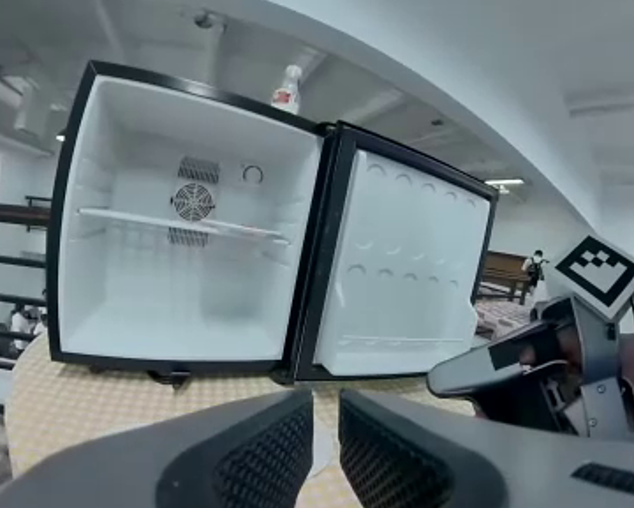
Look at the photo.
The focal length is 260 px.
[INFO] lens-to-spot at pixel (476, 224) distance: 53.2 cm
[INFO] lens-to-spot at pixel (546, 383) distance: 14.7 cm
[INFO] lens-to-spot at pixel (490, 59) distance: 179.5 cm
[INFO] lens-to-spot at pixel (527, 152) distance: 214.7 cm
[INFO] lens-to-spot at pixel (539, 171) distance: 232.4 cm
[INFO] lens-to-spot at pixel (176, 279) distance: 57.6 cm
[INFO] the spot at pixel (361, 214) depth: 45.0 cm
[INFO] 3D distance between the spot at pixel (361, 214) and the spot at pixel (546, 383): 35.7 cm
